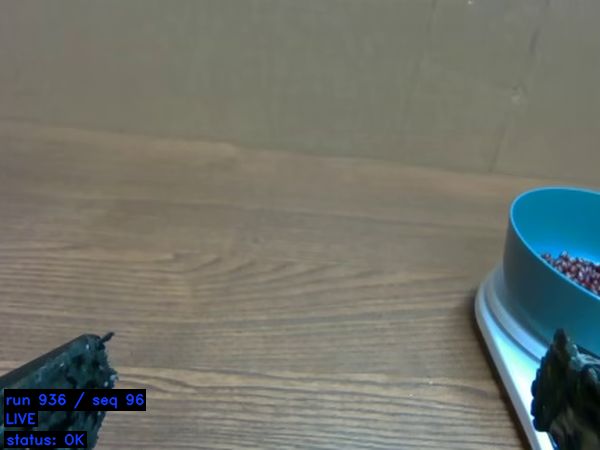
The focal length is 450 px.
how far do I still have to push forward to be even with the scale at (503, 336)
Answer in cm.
17.7
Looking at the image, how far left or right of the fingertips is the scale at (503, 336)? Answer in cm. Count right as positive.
12.3
